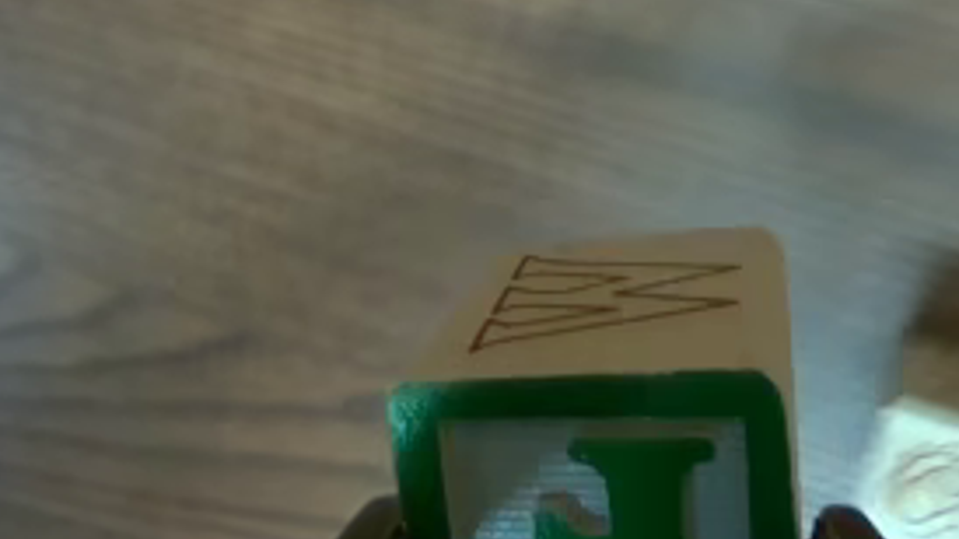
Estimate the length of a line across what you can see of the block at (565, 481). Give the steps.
True size ≈ 2.9 cm
Edges: (401, 490), (792, 469)
Size in pixels = √((792 − 401)² + (490 − 469)²) = 392 px
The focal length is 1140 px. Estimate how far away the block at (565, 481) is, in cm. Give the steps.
Distance from the camera = focal length × true size ÷ size in pixels = 1140 × 2.9 ÷ 392 = 8.4 cm
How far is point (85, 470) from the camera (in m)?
0.30
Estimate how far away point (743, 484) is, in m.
0.08
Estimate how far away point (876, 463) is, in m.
0.19
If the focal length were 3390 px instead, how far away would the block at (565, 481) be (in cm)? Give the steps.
Distance from the camera = focal length × true size ÷ size in pixels = 3390 × 2.9 ÷ 392 = 25.1 cm
